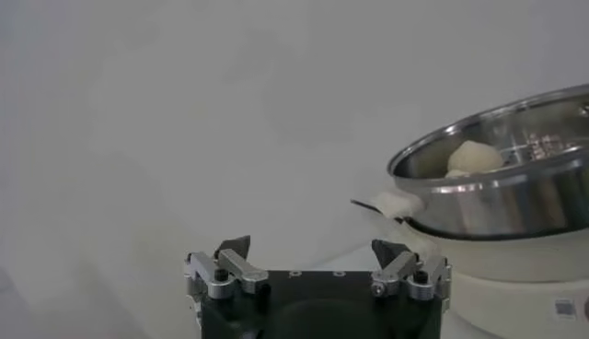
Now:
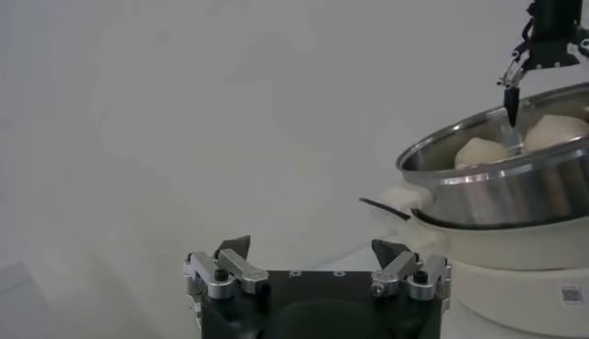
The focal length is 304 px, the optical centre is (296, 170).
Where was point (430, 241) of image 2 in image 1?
[421, 249]
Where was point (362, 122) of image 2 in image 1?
[353, 121]
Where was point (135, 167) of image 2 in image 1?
[119, 170]
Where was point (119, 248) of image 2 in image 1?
[103, 253]
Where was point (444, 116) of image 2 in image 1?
[438, 116]
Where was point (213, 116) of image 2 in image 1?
[200, 117]
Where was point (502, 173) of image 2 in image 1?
[496, 183]
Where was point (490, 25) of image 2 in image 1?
[485, 22]
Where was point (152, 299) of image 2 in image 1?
[139, 305]
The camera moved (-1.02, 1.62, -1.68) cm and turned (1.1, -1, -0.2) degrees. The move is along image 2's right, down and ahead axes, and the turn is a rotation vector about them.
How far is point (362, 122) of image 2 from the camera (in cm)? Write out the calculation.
Match in image 1: (353, 121)
Lens distortion: small
With the camera's turn undone = (353, 121) rotated by (-1.1, 1, 0.2) degrees = (358, 127)
Parallax in y = 127 − 122 = 5 px, too small to triangulate
Depth ≈ 67.8 cm
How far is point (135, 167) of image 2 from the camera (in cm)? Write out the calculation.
Match in image 1: (119, 170)
Lens distortion: small
With the camera's turn undone = (119, 170) rotated by (-1.1, 1, 0.2) degrees = (126, 175)
Parallax in x = 126 − 135 = -9 px, too small to triangulate
Depth ≈ 61.2 cm
